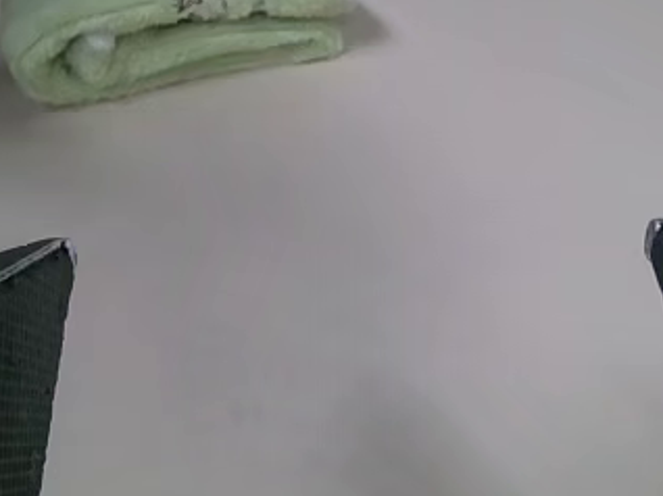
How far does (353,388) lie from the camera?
0.235 metres

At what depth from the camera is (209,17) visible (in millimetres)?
354

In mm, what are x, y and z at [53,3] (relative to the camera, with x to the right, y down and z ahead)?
(-118, -104, 338)

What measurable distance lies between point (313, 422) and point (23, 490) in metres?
0.152

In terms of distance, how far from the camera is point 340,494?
211 millimetres

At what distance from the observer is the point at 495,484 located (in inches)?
8.21

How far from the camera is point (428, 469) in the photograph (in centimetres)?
21.4

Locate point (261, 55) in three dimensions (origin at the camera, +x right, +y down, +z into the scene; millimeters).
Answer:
(-33, -90, 378)

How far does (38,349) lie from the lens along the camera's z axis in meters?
0.085

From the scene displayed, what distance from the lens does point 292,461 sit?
0.218 metres

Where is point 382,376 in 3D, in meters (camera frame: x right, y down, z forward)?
(0.014, 0.036, 0.238)

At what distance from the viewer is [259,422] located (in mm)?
228

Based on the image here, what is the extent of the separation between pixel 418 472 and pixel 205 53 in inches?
8.68

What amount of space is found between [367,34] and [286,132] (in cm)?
9.6

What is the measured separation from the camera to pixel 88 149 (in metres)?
0.330
